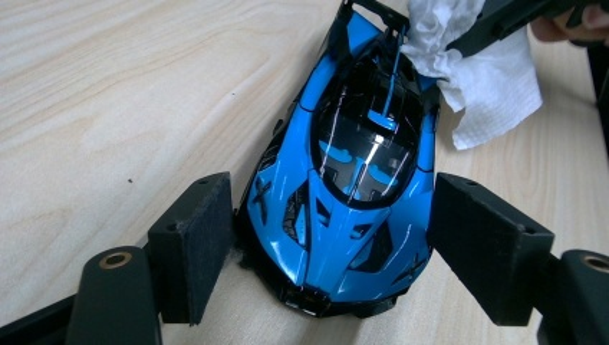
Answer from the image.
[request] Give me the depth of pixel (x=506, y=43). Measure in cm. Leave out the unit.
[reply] 14.8
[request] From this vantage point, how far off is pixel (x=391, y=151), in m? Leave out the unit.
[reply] 0.100
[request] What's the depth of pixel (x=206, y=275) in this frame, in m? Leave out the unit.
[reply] 0.071
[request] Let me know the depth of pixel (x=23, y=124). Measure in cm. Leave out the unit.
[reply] 10.6
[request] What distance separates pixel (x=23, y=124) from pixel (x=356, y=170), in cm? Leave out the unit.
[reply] 11.4
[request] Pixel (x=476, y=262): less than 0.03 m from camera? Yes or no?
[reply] no
